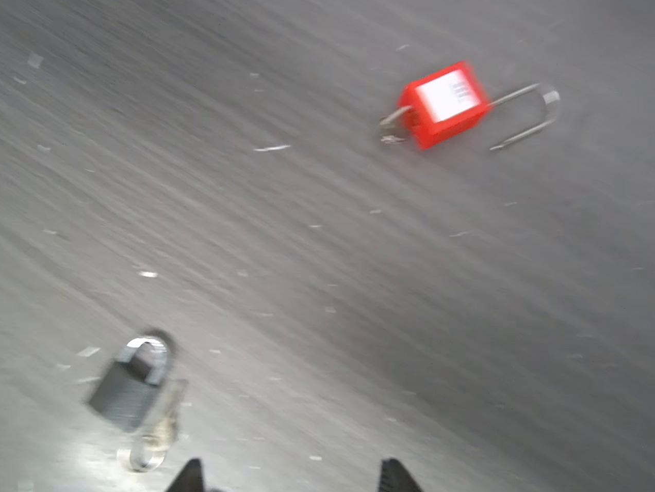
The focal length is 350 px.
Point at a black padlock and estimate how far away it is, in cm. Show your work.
Pixel: (129, 389)
Edge pixels: (112, 362), (161, 392)
Size in the image = sqrt((161 - 112)^2 + (392 - 362)^2) = 57 px
Actual size ≈ 3.4 cm
Depth = focal length * actual size / size in the image = 350 * 3.4 / 57 = 20.9 cm
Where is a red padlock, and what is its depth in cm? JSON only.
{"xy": [446, 105], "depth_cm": 22.9}
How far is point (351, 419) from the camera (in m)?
0.212
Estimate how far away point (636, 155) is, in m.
0.247
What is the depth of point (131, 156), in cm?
24.4
